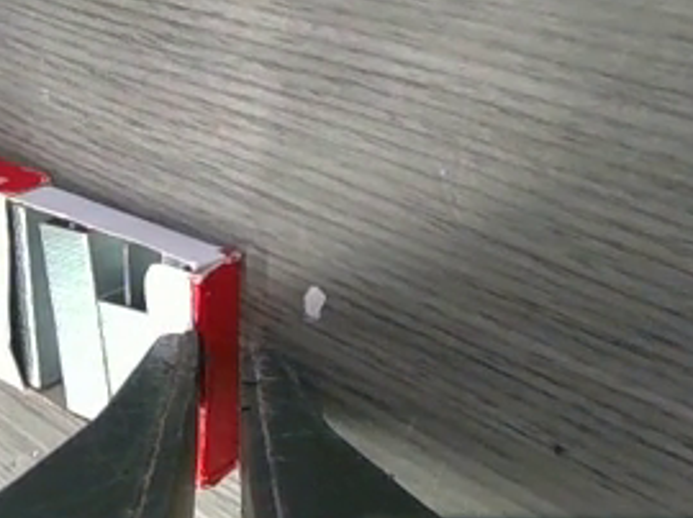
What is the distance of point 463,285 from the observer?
0.125 meters

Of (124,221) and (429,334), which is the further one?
(124,221)

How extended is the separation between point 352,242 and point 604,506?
0.044m

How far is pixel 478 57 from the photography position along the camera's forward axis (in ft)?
0.376

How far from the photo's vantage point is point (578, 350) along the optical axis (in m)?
0.118

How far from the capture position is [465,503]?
13.6 centimetres

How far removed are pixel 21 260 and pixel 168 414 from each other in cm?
6.6

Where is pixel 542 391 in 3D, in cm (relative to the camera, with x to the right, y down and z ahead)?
(2.3, 1.6, 12.3)

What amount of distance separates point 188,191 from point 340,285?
0.030 m

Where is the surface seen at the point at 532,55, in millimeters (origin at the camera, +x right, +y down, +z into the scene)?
(20, -22, 111)

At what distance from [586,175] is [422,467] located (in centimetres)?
4.9

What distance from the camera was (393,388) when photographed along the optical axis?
0.137 meters

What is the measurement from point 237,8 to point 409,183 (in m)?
0.034

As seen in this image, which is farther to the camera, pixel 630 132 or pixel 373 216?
pixel 373 216

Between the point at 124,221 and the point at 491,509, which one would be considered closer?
the point at 491,509

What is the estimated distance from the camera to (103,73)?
154 mm

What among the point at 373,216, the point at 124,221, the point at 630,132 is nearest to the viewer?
the point at 630,132

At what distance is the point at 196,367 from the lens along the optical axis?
13.7 cm

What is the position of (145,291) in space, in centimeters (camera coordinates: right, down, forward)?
(-3.1, 0.5, 15.0)

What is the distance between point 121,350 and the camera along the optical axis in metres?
0.156

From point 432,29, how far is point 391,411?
0.052 meters

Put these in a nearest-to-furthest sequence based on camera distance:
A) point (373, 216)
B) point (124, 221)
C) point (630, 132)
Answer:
point (630, 132)
point (373, 216)
point (124, 221)

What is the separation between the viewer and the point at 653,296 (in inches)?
4.36
